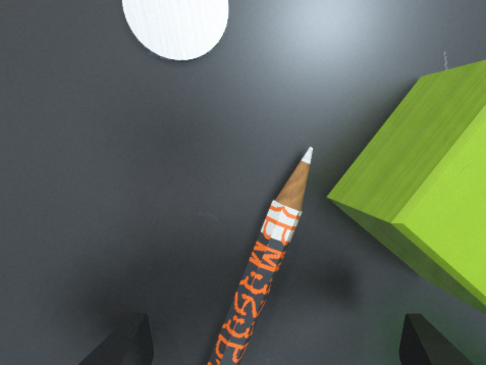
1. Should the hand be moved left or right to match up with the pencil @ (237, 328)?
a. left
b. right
a. left
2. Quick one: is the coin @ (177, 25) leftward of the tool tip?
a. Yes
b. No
a. Yes
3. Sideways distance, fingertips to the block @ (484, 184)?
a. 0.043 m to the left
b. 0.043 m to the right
b. 0.043 m to the right
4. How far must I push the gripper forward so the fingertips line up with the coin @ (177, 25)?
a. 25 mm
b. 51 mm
a. 25 mm
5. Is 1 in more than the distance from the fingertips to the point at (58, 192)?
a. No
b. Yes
a. No
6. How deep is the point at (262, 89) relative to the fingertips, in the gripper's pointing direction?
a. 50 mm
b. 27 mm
b. 27 mm
